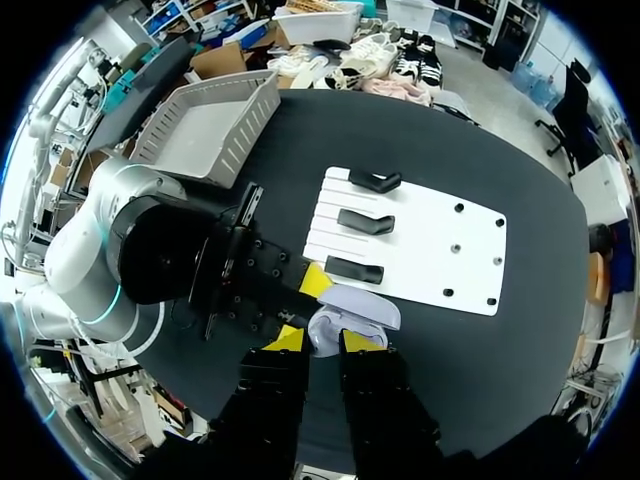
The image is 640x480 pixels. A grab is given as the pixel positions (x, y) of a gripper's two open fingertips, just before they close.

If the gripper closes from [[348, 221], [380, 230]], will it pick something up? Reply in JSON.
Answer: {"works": false, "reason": "too_narrow"}

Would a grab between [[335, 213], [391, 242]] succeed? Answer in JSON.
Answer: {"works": true}

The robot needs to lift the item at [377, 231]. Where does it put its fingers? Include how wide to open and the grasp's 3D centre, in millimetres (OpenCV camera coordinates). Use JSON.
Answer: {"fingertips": [[361, 241], [367, 210]], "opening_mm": 43, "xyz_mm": [52, -33, 267]}

